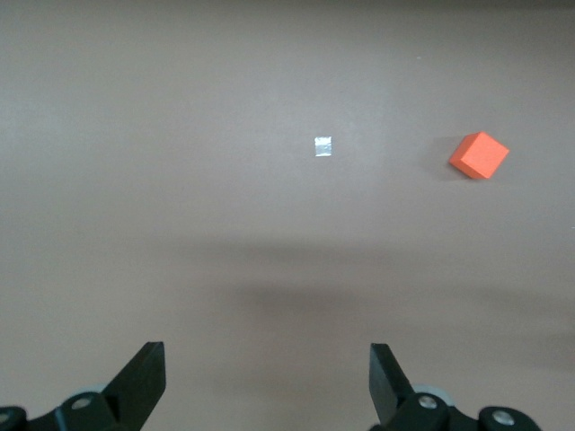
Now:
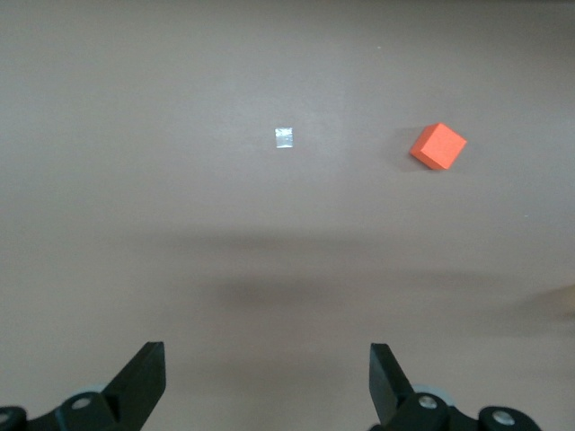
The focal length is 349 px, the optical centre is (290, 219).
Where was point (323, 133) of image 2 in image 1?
[362, 142]
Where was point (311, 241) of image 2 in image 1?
[347, 249]
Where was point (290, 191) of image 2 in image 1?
[328, 199]
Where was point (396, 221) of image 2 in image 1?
[434, 230]
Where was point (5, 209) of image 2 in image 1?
[63, 211]
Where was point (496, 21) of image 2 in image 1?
[542, 28]
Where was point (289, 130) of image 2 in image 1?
[328, 139]
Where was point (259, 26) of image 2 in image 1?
[301, 39]
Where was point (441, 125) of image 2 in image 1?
[483, 134]
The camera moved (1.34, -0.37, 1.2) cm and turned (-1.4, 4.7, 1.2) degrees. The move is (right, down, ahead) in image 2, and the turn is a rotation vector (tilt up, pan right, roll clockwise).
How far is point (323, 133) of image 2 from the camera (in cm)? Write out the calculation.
Same point in image 1: (362, 142)
Lens distortion: small
Without the rotation = (362, 142) rotated by (1.4, -4.7, -1.2) degrees = (331, 133)
Shift in x = 331 - 323 = 8 px, too small to triangulate
Estimated depth ~ 53.5 cm
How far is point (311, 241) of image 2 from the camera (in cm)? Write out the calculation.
Same point in image 1: (347, 249)
Lens distortion: small
Without the rotation = (347, 249) rotated by (1.4, -4.7, -1.2) degrees = (318, 239)
Shift in x = 318 - 311 = 7 px, too small to triangulate
Estimated depth ~ 56.0 cm
